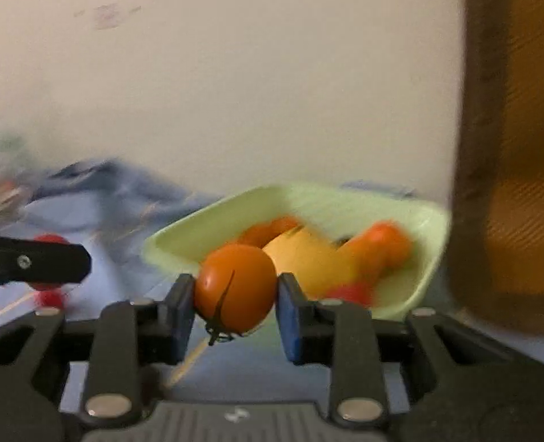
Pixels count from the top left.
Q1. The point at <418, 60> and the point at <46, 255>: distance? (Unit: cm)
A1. 30.8

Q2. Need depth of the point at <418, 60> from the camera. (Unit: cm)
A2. 32.0

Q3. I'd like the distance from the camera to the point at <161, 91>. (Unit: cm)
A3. 40.7

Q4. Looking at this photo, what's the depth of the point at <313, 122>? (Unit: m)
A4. 0.374

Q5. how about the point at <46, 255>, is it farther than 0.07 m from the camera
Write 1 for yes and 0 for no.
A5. 1

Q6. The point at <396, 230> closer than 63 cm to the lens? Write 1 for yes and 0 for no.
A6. 1

